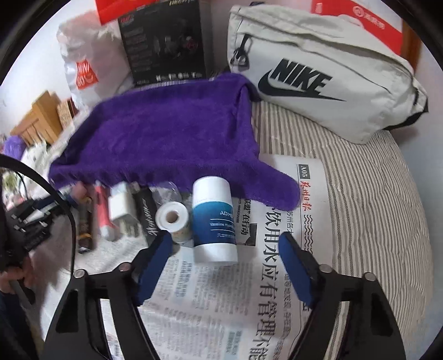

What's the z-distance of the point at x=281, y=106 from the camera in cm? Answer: 26.9 cm
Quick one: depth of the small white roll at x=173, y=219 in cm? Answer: 14.6 cm
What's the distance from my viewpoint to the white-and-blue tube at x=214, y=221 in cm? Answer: 13.0 cm
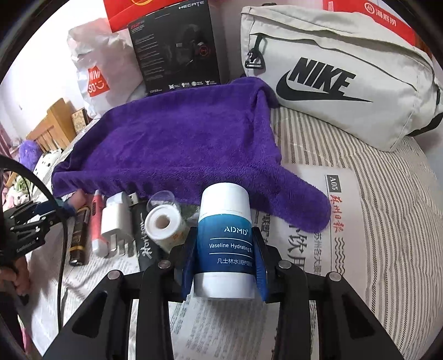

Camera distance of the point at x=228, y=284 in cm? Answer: 7.5 cm
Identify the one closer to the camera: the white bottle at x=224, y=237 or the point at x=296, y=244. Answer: the white bottle at x=224, y=237
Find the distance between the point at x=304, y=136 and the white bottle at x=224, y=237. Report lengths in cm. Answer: 17.8 cm
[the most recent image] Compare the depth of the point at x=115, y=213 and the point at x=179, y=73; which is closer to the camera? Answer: the point at x=115, y=213
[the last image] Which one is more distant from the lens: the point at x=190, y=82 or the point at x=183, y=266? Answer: the point at x=190, y=82
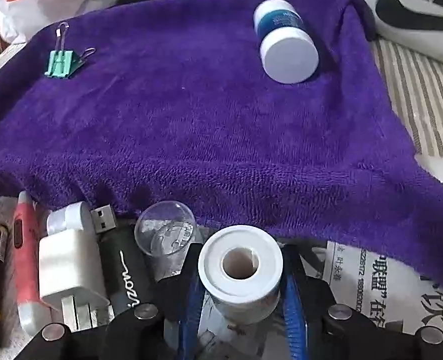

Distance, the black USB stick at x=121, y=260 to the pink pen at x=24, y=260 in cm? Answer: 5.6 cm
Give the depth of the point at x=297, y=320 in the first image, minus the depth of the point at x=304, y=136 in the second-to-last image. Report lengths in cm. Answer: -9.5 cm
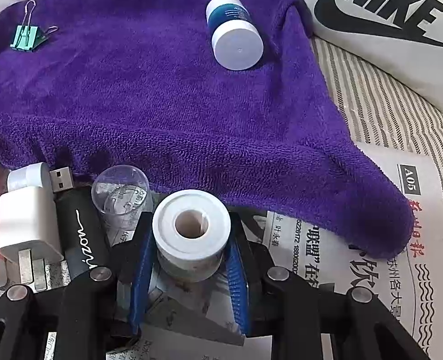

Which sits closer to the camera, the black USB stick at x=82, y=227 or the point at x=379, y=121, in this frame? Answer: the black USB stick at x=82, y=227
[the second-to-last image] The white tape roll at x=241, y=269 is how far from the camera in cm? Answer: 10.9 cm
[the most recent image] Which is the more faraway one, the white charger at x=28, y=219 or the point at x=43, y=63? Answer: the point at x=43, y=63
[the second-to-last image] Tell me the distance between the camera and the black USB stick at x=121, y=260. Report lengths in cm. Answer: 12.7 cm
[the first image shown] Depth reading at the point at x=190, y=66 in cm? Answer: 32.3 cm
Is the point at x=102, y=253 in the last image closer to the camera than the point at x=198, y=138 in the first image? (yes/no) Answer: yes
